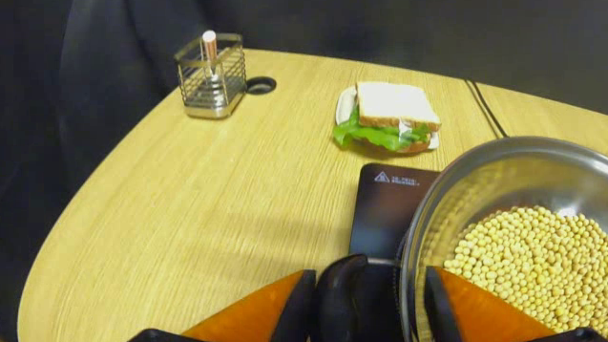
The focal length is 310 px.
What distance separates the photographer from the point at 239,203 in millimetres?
321

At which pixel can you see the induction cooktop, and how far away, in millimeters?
(388, 205), 260 millimeters

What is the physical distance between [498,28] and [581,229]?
1.534ft

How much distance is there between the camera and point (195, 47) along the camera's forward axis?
1.280ft

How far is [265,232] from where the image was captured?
0.967 feet

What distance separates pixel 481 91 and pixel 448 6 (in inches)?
8.09

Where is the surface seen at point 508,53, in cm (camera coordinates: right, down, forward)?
(40.1, -26.3, 46.8)

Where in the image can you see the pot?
(517, 172)

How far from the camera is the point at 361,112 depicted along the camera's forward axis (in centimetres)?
37.3

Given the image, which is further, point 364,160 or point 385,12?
point 385,12

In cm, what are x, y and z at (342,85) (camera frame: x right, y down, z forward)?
(6.4, -16.8, 50.9)

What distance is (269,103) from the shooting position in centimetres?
46.1

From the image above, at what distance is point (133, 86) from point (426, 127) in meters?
0.695

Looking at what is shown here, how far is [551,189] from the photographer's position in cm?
20.2

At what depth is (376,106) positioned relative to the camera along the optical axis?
38.5 centimetres

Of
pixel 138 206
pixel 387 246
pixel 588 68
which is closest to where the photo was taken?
pixel 387 246

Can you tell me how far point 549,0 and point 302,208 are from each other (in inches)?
23.91

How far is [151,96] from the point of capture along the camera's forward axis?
2.416 ft

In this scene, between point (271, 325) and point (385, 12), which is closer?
point (271, 325)
